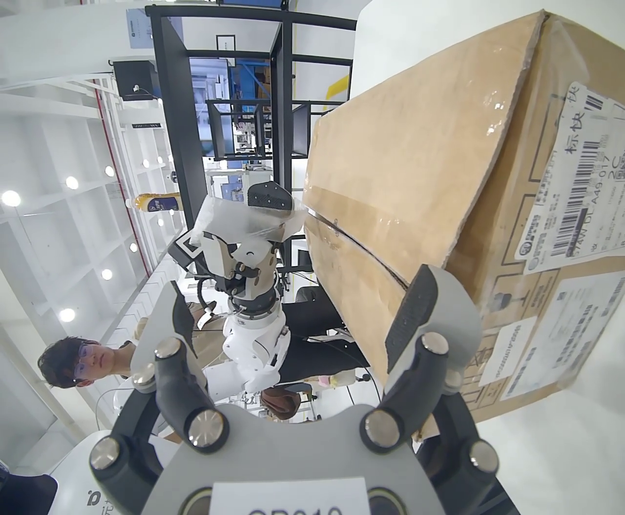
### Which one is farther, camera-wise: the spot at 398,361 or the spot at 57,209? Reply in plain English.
It would be the spot at 57,209.

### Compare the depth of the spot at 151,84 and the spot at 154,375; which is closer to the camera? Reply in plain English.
The spot at 154,375 is closest.

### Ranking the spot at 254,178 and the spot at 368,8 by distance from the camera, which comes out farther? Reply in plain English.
I'd go with the spot at 254,178.

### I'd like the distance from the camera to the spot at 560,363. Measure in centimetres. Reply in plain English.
The spot at 560,363 sits about 16.6 centimetres away.

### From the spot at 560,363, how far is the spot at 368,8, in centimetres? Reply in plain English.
It comes to 67.6 centimetres.

